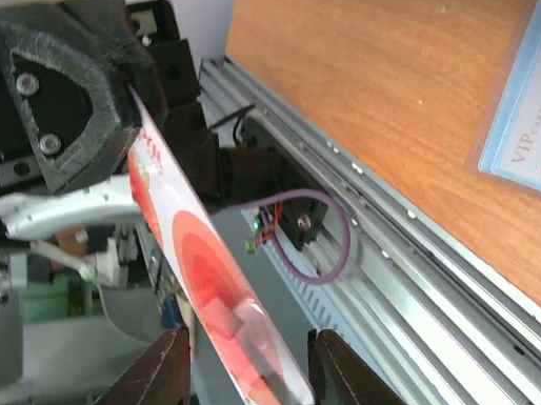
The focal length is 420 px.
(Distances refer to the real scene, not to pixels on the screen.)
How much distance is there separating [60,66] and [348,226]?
11.38 inches

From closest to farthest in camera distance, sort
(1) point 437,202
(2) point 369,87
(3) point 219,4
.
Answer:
(1) point 437,202 < (2) point 369,87 < (3) point 219,4

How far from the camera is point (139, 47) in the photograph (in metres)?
0.106

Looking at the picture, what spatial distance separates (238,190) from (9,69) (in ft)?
0.974

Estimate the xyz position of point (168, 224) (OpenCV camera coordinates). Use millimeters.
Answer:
(-28, 6, 111)

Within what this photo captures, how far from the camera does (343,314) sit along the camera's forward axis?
0.370 meters

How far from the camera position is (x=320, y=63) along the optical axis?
40.3 centimetres

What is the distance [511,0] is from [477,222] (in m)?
0.130

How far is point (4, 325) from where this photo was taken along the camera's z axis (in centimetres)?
82.5

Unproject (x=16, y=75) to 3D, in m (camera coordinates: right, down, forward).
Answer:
(-0.083, -0.042, 0.130)

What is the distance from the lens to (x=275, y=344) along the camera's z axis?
0.305ft

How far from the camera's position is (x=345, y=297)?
37.0cm

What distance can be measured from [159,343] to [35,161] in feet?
0.387

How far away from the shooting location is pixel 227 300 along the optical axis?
101 millimetres

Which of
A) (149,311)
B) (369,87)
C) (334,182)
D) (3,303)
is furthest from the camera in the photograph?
(149,311)

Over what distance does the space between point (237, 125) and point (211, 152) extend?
15.5 cm

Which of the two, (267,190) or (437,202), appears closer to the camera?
(437,202)

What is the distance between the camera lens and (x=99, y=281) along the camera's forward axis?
1308mm

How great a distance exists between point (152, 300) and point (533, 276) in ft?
3.052

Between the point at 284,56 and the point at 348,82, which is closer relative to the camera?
the point at 348,82

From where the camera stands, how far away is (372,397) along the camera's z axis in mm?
63

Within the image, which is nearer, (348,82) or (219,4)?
(348,82)

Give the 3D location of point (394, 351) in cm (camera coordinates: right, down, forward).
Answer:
(9.4, 11.3, 31.8)
